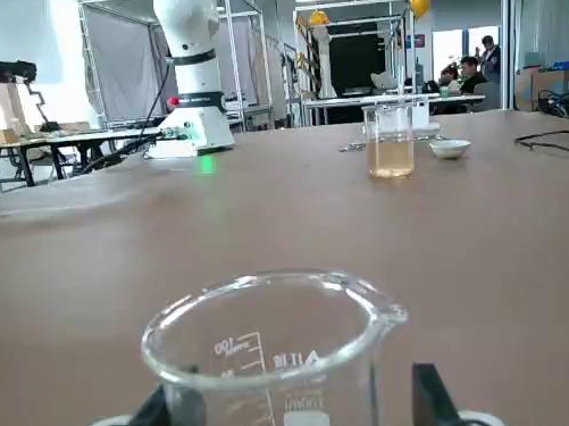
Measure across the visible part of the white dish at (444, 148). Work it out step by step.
Physical size ≈ 5.7 cm
Edge pixels: (432, 149), (467, 149)
Size in the image = 467 - 432 = 35 px
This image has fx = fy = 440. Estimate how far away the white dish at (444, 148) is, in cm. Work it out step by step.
Distance = focal length · physical size / size in the image = 440 · 5.7 / 35 = 71.7 cm
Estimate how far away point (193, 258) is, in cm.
37.3
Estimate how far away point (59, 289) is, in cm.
32.9
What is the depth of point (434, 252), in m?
0.340
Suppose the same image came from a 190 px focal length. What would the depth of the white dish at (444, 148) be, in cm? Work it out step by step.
Distance = focal length · physical size / size in the image = 190 · 5.7 / 35 = 30.9 cm
